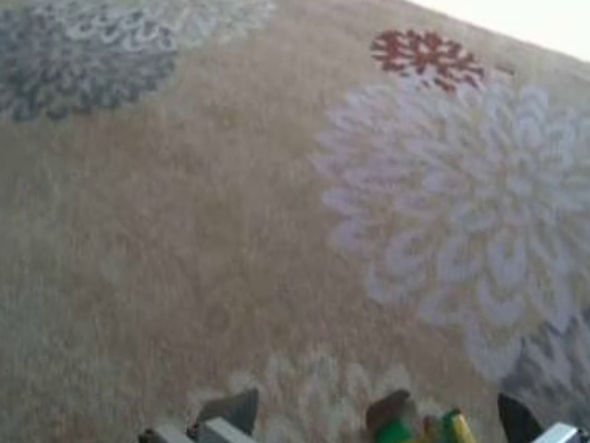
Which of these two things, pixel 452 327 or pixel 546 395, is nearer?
pixel 546 395

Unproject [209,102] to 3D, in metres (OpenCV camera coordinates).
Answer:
(-0.120, -0.128, 0.758)

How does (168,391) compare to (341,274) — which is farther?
(341,274)

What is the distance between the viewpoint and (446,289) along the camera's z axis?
0.529 meters

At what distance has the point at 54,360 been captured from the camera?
1.471ft

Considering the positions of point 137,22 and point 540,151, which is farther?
point 137,22

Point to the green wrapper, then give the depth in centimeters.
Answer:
[421, 440], 39.1 centimeters

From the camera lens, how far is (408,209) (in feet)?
2.029

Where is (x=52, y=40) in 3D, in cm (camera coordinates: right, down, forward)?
(-37.6, -21.3, 85.1)

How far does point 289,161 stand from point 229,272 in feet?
0.600

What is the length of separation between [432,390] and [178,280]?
0.257 meters

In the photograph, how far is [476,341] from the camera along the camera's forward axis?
0.483 meters

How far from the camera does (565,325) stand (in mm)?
503

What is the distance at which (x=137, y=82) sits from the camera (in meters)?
0.784

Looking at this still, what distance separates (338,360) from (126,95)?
1.510ft

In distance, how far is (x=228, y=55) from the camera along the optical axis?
2.835 feet

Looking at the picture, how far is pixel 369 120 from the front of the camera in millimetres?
760

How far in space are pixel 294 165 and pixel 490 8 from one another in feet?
2.438
